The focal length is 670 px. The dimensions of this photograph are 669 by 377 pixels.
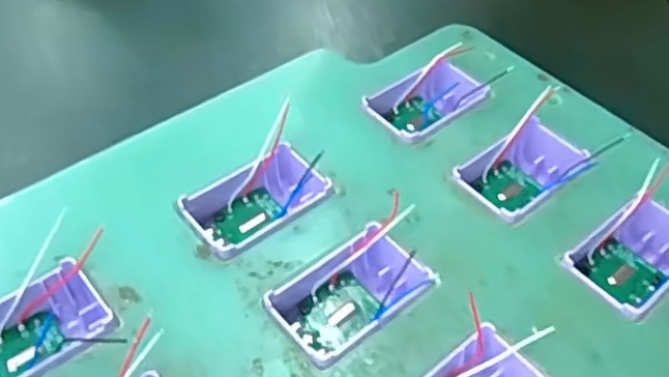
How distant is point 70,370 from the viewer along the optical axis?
0.12 metres

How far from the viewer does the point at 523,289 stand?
14.1cm

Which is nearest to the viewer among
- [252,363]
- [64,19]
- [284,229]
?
[252,363]

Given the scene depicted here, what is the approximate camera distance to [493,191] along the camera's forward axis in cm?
16.8

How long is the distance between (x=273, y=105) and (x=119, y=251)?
0.185 feet

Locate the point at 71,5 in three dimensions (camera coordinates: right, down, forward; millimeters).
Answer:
(-113, -78, 289)

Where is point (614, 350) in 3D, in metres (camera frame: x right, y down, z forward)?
(0.055, 0.032, 0.132)

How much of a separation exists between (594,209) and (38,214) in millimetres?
125

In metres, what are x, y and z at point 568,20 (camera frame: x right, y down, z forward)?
(0.109, -0.078, 0.313)

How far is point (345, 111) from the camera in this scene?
175 mm

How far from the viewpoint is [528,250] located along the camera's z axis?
5.80 inches

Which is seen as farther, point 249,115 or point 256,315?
point 249,115

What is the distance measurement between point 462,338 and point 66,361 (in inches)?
2.94

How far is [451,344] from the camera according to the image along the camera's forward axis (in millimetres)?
130

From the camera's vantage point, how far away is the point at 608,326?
5.33 inches

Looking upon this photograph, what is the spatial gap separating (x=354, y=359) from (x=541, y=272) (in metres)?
0.05

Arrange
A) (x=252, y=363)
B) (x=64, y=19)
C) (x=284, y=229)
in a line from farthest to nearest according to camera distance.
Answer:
(x=64, y=19)
(x=284, y=229)
(x=252, y=363)

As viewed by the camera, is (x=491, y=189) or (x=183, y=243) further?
(x=491, y=189)

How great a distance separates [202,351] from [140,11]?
8.25 inches

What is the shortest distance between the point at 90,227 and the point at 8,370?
3.2 cm

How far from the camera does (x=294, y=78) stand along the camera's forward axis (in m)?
0.18

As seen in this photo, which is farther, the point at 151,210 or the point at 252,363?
the point at 151,210

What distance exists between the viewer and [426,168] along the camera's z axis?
16.2 centimetres
